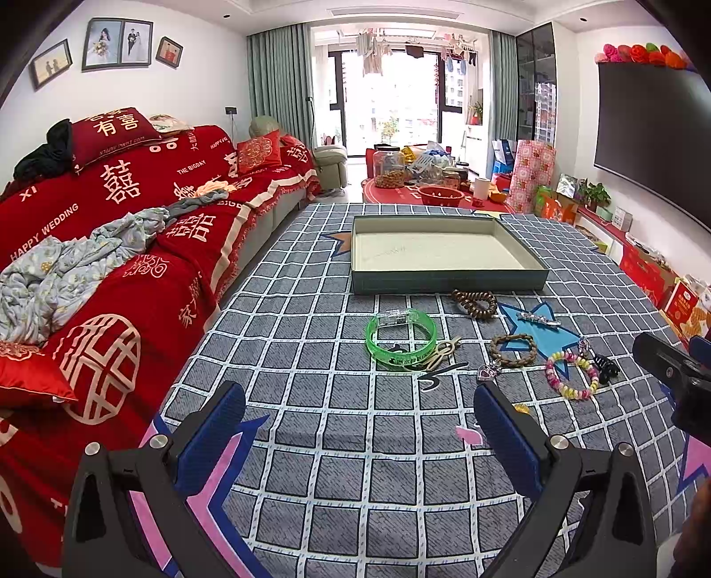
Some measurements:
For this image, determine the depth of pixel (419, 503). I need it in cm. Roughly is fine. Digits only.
15
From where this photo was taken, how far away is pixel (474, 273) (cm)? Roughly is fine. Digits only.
33
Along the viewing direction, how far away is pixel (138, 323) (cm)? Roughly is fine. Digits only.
57
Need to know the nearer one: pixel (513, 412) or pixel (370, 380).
pixel (513, 412)
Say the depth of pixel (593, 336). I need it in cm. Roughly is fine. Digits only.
26
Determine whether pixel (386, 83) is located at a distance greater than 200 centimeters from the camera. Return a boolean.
true
